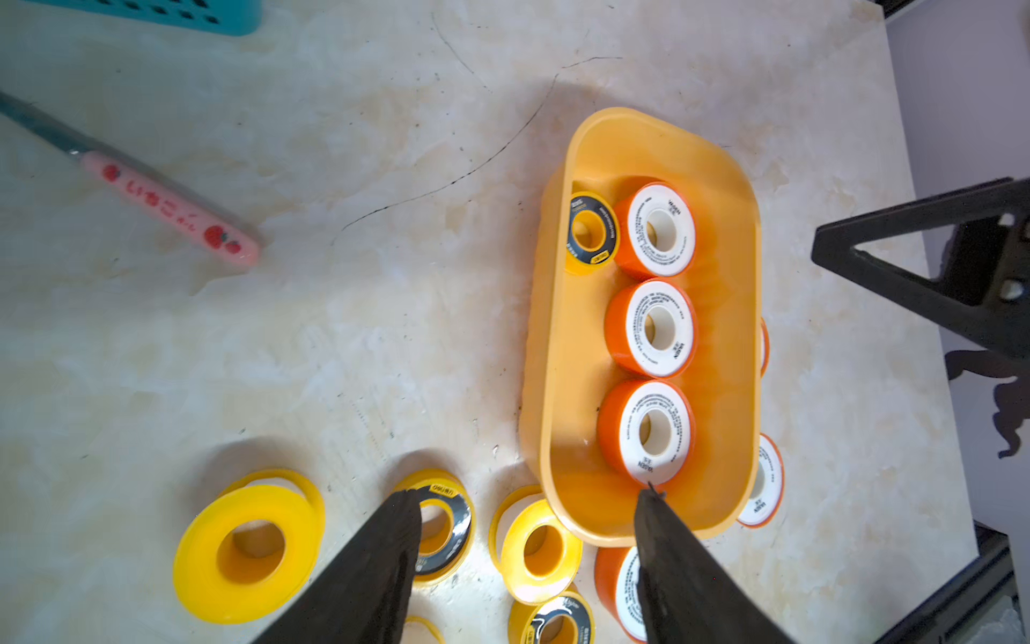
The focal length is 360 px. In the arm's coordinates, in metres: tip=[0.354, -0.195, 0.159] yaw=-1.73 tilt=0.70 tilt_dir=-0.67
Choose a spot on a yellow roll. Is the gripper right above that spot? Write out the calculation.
Yellow roll: at (230, 584)
Going straight down, the gripper lands at: (432, 427)
Error right in the picture ≈ -0.092 m
Error up in the picture ≈ -0.055 m
Picture right, in the arm's axes = (cos(yaw), sin(yaw)) = (cos(-1.73), sin(-1.73)) = (-0.159, -0.987)
Picture up, in the arm's axes = (-sin(yaw), cos(yaw)) = (0.987, -0.159)
Move = error right * picture right + error up * picture up = -0.092 * (-0.159, -0.987) + (-0.055) * (0.987, -0.159) = (-0.040, 0.100) m
Target = tip + move = (0.354, -0.195) + (-0.040, 0.100) = (0.314, -0.095) m
Length of the move = sqrt((-0.040)^2 + 0.100^2) = 0.108 m
Lined up (within 0.02 m)? 0.108 >= 0.02, so no
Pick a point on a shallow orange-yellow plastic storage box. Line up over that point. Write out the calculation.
Shallow orange-yellow plastic storage box: at (627, 148)
Going straight down, the gripper lands at: (432, 427)
Error right in the picture ≈ 0.124 m
Error up in the picture ≈ 0.176 m
Picture right, in the arm's axes = (cos(yaw), sin(yaw)) = (cos(-1.73), sin(-1.73)) = (-0.159, -0.987)
Picture up, in the arm's axes = (-sin(yaw), cos(yaw)) = (0.987, -0.159)
Move = error right * picture right + error up * picture up = 0.124 * (-0.159, -0.987) + 0.176 * (0.987, -0.159) = (0.154, -0.150) m
Target = tip + move = (0.354, -0.195) + (0.154, -0.150) = (0.508, -0.345) m
Length of the move = sqrt(0.154^2 + (-0.150)^2) = 0.215 m
Already lined up (within 0.02 m)? 0.215 >= 0.02, so no
